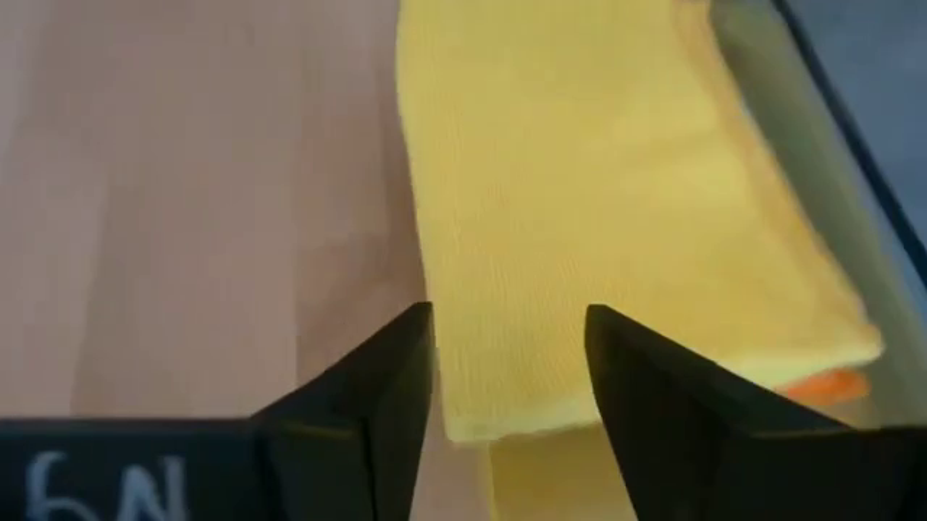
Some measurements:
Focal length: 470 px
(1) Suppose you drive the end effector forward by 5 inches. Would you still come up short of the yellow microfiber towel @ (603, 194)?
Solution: no
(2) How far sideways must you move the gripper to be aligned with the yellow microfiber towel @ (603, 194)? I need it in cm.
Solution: Something like 4.3 centimetres right.
